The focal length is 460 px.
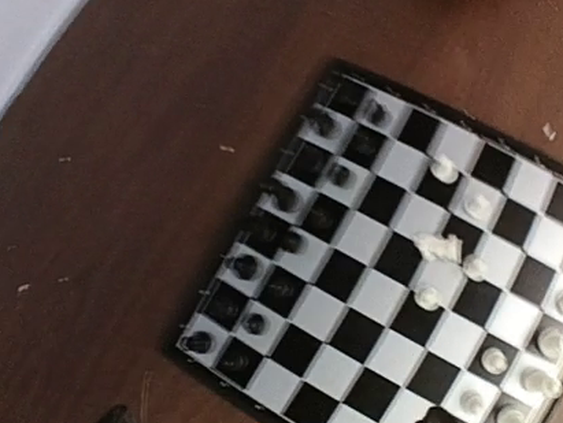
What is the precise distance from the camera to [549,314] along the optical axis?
286mm

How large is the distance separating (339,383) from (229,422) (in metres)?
0.10

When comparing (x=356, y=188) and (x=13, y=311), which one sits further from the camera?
(x=13, y=311)

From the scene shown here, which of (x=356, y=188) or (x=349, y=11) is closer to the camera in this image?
(x=356, y=188)

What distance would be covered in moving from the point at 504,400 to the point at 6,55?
0.61 meters

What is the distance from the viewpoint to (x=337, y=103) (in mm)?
359

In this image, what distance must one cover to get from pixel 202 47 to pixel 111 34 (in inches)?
4.76

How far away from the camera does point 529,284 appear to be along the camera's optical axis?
29.5cm

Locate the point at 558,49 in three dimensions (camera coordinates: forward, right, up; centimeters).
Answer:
(34.0, 24.5, 14.0)

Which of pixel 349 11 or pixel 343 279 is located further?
pixel 349 11

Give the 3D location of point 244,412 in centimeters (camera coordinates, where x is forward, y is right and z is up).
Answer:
(32.5, -2.7, -15.2)

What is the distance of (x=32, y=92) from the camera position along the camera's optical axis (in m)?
0.47

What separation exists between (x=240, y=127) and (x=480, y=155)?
20.0 centimetres

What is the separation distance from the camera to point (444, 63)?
363mm

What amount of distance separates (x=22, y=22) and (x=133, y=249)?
0.32 m

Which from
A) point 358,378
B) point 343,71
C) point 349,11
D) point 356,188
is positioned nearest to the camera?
point 358,378

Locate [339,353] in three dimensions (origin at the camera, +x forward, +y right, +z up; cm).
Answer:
(31.7, 4.1, -10.1)

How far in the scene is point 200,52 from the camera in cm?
42.3

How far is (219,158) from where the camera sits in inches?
15.46

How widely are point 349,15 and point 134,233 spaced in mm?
278

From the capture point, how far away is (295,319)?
1.083ft

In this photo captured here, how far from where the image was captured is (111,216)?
0.41 m

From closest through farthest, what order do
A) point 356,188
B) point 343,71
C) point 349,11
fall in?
point 356,188
point 343,71
point 349,11
